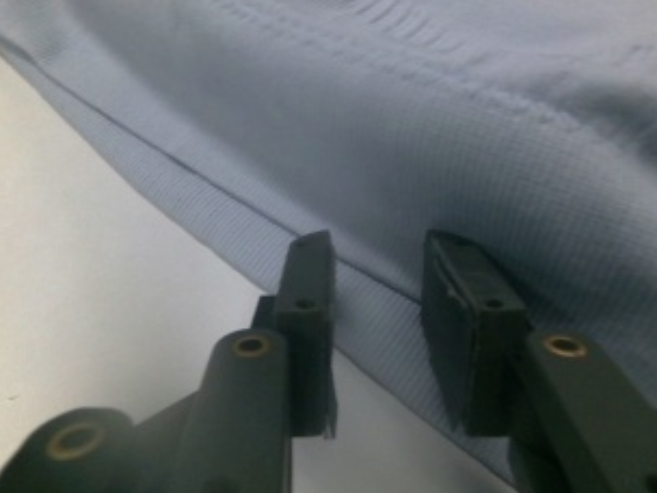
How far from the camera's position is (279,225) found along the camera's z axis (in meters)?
0.110

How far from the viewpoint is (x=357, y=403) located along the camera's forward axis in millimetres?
101

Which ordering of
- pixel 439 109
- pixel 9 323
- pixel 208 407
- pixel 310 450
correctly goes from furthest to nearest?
pixel 9 323, pixel 310 450, pixel 439 109, pixel 208 407

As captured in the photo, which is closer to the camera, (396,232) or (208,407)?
(208,407)

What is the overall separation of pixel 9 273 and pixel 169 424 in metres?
0.101

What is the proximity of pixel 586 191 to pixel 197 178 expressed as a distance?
0.093m

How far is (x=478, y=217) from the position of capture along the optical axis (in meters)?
0.084

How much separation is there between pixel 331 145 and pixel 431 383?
51mm

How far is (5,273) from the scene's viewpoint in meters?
0.131

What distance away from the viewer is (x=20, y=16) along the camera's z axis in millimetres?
180

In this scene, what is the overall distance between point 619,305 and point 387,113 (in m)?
0.052

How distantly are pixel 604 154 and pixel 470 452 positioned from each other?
63 millimetres

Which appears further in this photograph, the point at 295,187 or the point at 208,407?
the point at 295,187

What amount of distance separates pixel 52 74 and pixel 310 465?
164 mm

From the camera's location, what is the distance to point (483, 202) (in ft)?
0.267

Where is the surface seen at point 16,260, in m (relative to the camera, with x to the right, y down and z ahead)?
(-0.088, 0.004, 0.133)

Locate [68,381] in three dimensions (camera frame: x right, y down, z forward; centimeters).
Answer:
(-6.3, 3.2, 11.4)

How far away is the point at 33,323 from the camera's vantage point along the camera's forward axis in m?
0.122

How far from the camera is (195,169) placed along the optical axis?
126 mm

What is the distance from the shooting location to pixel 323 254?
0.281ft

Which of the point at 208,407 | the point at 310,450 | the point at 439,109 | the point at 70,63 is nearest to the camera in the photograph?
the point at 208,407

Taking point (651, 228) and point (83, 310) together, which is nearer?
point (651, 228)

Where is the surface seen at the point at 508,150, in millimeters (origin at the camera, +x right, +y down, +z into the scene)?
(29, -16, 76)
